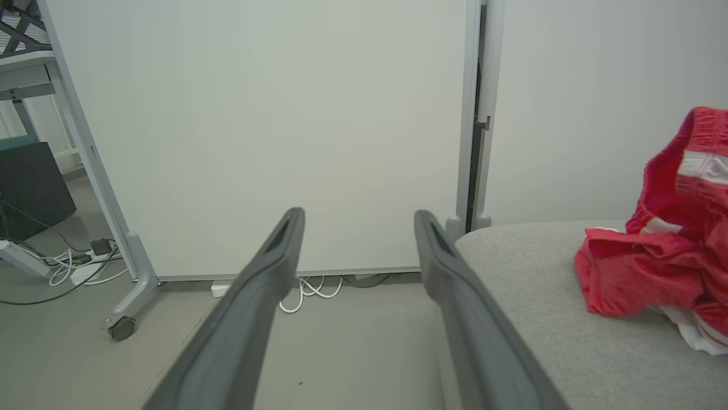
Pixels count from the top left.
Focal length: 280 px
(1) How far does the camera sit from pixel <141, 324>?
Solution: 0.800 m
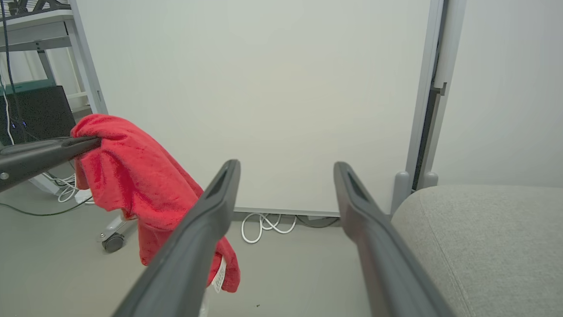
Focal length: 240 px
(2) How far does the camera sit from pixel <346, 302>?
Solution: 0.602 m
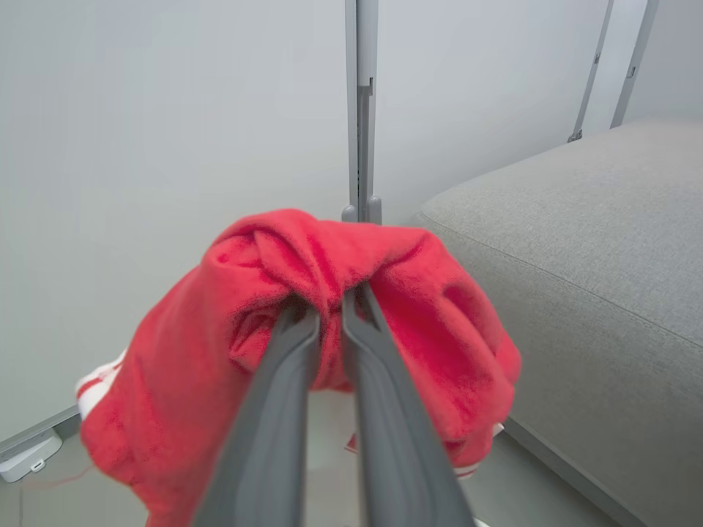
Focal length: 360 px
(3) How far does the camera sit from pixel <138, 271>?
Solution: 0.565 m
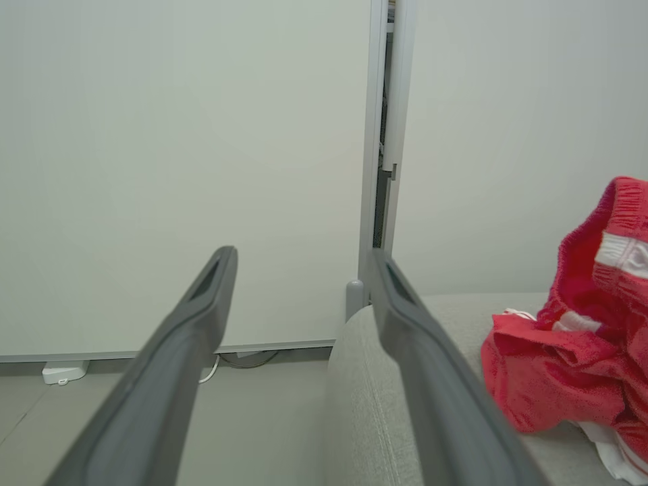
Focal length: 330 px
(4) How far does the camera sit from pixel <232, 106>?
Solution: 0.587 m
